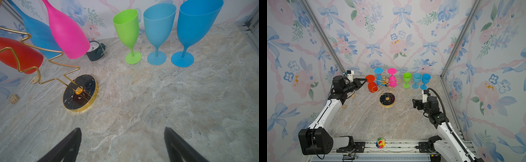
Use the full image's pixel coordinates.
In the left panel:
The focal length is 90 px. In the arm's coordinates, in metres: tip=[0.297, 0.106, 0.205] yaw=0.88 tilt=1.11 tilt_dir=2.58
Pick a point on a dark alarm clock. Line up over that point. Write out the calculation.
Dark alarm clock: pixel (96, 51)
Spot straight below the gripper: (139, 143)
Gap right in the picture ≈ -0.159 m
Gap up in the picture ≈ 0.356 m
Picture right, in the arm's axes = (cos(yaw), sin(yaw)) = (cos(0.88), sin(0.88)) = (0.637, 0.771)
Picture up, in the arm's axes = (-sin(yaw), cos(yaw)) = (-0.771, 0.637)
Move = gap right × picture right + gap up × picture up = -0.159 × (0.637, 0.771) + 0.356 × (-0.771, 0.637) = (-0.376, 0.104) m
Target = tip + move = (0.297, 0.106) + (-0.376, 0.104) = (-0.079, 0.210) m
Length of the move = √((-0.376)² + 0.104²) = 0.390 m
Lined up before the move (within 0.02 m)? 0.390 ≥ 0.02, so no
